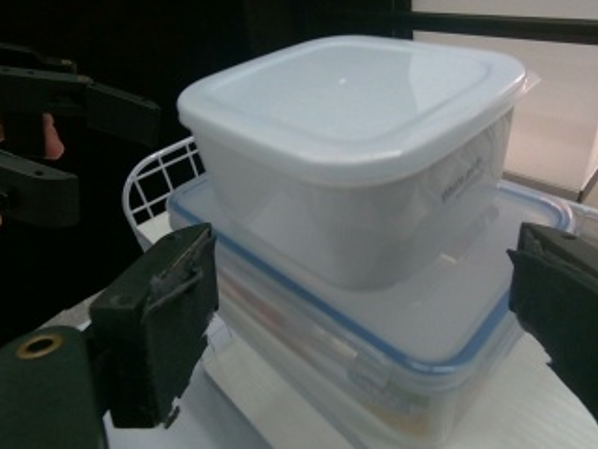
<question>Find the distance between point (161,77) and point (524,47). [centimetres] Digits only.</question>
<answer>116.6</answer>
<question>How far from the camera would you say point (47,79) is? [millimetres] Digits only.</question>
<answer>213</answer>
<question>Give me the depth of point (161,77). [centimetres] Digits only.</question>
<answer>118.6</answer>
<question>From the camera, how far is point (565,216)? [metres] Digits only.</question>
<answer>0.175</answer>
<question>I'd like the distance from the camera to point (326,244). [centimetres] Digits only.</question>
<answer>15.1</answer>
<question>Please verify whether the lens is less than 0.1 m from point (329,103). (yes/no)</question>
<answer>no</answer>
